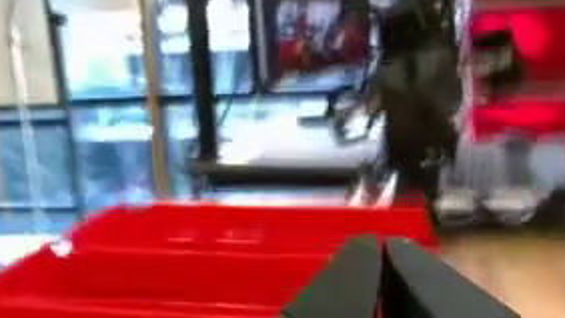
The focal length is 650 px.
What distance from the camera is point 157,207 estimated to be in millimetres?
581

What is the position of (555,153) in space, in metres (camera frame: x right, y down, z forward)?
(0.649, -0.014, 1.502)

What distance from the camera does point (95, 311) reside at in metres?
0.38

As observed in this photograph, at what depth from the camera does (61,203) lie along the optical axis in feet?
12.13

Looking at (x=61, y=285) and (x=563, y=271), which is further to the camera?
(x=563, y=271)

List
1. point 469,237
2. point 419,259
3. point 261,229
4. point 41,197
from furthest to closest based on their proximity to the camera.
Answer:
point 41,197
point 469,237
point 261,229
point 419,259

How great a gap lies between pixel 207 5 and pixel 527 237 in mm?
828

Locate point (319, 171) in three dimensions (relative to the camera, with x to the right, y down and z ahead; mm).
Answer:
(71, 23, 1215)

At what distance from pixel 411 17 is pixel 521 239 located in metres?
0.32

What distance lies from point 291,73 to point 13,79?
267.0 cm

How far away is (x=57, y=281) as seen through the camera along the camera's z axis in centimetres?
49.7

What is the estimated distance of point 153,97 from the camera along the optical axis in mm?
3398

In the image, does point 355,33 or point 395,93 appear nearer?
point 395,93

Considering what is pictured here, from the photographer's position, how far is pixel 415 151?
2.428 ft

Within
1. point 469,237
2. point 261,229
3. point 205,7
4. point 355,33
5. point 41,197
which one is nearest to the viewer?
point 261,229

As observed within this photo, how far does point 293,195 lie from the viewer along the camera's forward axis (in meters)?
1.24

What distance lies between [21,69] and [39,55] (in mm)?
130

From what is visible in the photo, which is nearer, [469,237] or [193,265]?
[193,265]

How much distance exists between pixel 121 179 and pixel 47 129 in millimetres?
484

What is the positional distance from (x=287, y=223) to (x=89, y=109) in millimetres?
3203

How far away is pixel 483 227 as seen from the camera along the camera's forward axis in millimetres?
760

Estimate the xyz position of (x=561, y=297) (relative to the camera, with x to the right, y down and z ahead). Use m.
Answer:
(0.261, 0.129, 0.589)

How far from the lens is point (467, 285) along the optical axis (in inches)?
3.27
